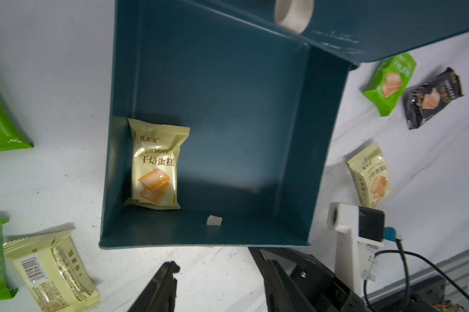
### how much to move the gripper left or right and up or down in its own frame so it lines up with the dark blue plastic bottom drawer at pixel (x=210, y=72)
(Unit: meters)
0.002 m left, then 0.082 m up

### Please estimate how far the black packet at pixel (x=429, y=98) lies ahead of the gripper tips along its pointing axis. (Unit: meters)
About 0.196 m

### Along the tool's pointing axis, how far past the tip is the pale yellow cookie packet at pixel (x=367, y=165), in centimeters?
About 16.0 cm

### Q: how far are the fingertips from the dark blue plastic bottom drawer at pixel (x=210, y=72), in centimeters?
About 16.4 cm

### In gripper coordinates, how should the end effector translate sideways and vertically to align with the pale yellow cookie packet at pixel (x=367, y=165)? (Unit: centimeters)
21.1 cm right, then 2.7 cm down

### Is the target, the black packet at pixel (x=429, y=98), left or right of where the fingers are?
Right

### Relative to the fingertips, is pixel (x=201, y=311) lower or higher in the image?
Lower

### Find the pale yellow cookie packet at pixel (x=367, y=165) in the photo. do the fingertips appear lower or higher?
Lower

